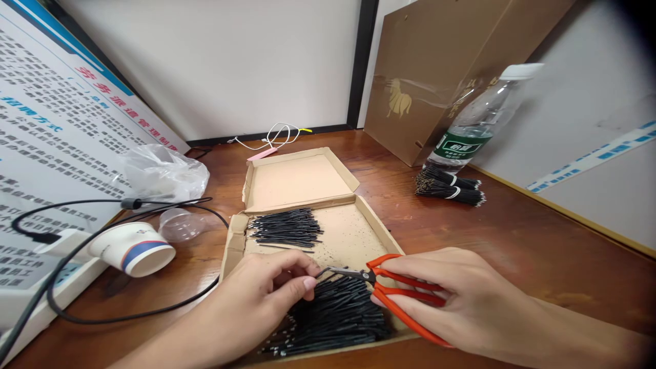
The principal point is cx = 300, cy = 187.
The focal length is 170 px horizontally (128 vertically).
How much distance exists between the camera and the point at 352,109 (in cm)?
56.1

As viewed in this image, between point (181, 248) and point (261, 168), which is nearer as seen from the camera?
point (181, 248)

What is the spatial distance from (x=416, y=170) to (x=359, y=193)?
172 mm

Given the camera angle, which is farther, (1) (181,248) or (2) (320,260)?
(1) (181,248)

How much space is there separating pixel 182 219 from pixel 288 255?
26.7 centimetres

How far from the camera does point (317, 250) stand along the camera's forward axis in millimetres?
242

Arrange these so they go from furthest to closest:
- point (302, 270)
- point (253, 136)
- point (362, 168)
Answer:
point (253, 136)
point (362, 168)
point (302, 270)

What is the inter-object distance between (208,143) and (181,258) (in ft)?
1.79

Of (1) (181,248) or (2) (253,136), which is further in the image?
(2) (253,136)

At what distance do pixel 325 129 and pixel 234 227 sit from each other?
0.55 metres

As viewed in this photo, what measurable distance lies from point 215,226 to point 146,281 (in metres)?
0.13

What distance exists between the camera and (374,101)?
0.50 metres

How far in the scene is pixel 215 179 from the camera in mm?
435

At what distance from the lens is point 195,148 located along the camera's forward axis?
61.2 cm

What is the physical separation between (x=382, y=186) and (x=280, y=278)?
29.1 cm

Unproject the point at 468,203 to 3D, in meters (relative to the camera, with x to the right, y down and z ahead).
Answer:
(0.296, 0.038, 0.290)

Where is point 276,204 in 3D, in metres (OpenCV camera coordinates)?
(-0.041, 0.043, 0.303)

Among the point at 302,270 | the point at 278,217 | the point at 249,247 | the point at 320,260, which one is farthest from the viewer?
the point at 278,217

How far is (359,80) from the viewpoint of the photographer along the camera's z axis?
49.1 cm

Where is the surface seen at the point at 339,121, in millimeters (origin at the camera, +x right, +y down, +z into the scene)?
(147, -320, 604)

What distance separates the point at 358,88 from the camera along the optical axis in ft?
1.68

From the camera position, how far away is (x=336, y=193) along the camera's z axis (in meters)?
0.31

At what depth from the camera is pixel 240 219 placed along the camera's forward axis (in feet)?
0.92
